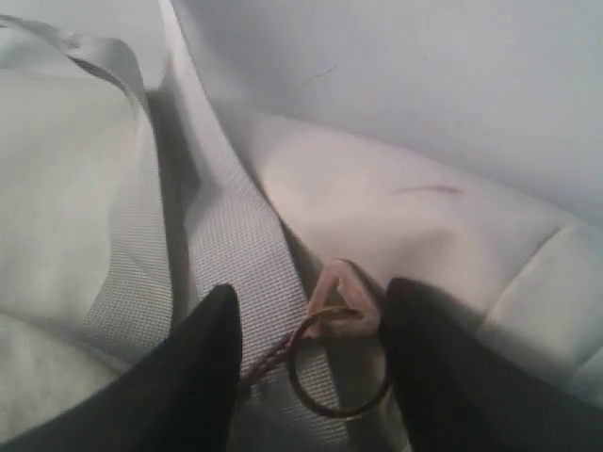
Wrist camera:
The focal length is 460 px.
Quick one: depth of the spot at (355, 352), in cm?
Somewhere near 12.0 cm.
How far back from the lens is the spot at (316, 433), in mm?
I'd say 119 mm.
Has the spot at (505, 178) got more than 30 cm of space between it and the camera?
no
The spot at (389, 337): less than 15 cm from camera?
yes
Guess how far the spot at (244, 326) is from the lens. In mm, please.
Looks like 127 mm.
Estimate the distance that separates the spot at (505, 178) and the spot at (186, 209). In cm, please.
10.2 cm
